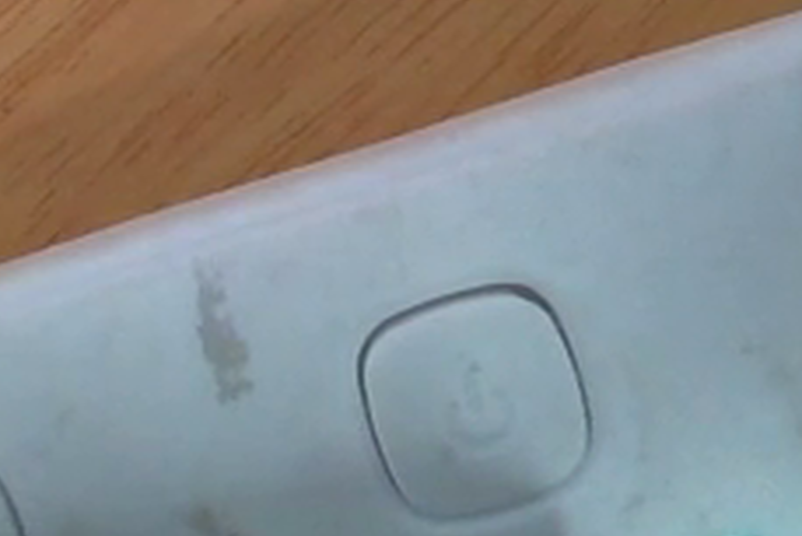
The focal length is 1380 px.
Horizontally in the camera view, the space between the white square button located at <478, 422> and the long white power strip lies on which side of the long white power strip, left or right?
Right

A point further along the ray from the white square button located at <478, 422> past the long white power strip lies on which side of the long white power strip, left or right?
Left

